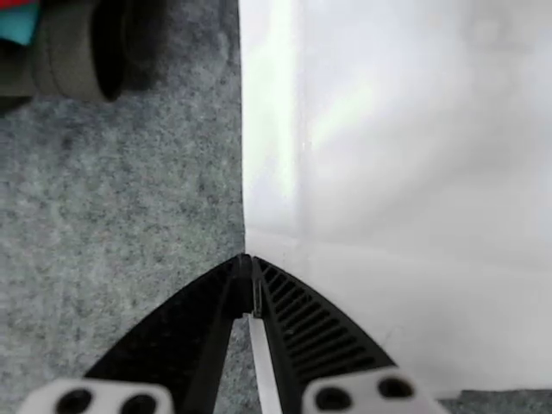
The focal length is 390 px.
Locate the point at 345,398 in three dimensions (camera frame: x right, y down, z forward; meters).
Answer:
(0.015, 0.037, 0.074)

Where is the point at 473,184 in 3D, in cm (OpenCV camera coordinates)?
(6.6, -0.6, 12.6)

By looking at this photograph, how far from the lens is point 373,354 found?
8.5 cm

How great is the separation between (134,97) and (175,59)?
0.018 meters

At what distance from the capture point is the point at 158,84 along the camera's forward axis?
12.4 centimetres

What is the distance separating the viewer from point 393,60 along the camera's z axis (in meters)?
0.122

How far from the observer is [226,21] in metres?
0.121

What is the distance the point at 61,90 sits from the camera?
0.107 metres

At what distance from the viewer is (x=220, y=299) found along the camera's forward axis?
102 mm

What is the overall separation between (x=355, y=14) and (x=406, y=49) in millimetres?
19

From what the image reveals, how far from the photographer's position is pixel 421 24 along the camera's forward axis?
4.76 inches

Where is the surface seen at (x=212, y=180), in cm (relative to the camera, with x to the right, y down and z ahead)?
(-1.7, -0.7, 12.8)

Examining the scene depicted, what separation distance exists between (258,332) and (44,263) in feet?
0.247

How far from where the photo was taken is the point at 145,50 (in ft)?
0.402

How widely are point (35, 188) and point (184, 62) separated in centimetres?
6.3

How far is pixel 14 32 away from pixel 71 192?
0.163ft

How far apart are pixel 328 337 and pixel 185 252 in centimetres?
5.9

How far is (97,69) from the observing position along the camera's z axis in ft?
0.342
